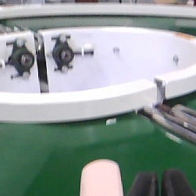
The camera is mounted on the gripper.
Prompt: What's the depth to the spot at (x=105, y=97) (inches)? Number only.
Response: 25

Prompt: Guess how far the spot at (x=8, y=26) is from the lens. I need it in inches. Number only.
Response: 57

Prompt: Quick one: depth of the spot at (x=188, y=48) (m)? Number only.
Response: 0.97

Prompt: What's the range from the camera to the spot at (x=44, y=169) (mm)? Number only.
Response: 503

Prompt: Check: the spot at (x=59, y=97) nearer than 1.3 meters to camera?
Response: yep

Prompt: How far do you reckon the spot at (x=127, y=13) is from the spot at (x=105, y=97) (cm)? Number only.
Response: 111

